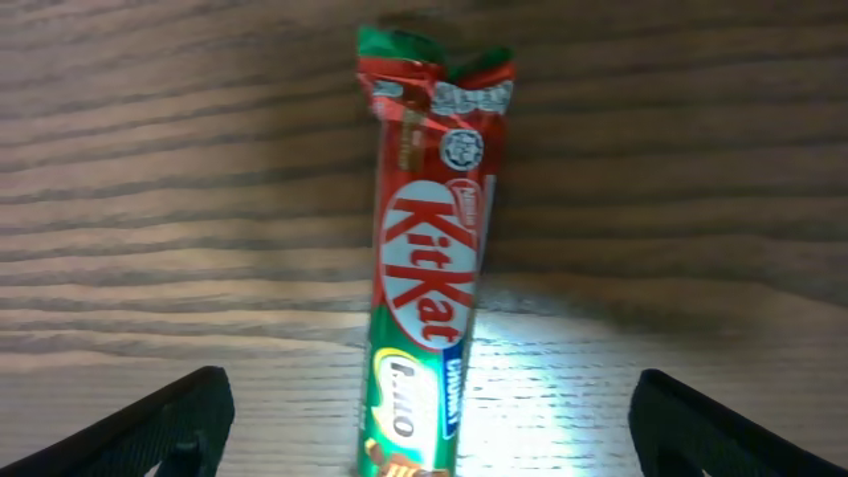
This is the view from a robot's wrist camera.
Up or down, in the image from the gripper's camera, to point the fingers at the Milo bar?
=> Up
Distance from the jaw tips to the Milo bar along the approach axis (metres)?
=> 0.030m
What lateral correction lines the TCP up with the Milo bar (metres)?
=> Right 0.004m
